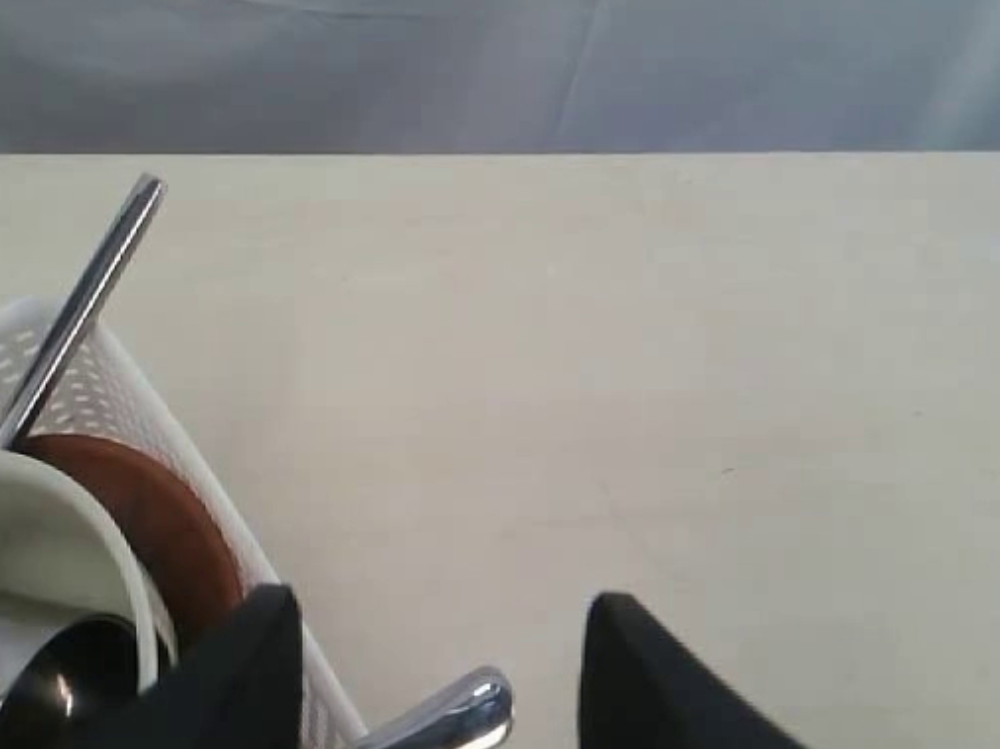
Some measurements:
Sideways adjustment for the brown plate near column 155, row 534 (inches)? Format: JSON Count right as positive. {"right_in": -3.1}
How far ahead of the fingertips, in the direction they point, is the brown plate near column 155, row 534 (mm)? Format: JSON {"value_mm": 162}
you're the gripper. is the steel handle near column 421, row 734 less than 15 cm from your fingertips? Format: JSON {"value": true}
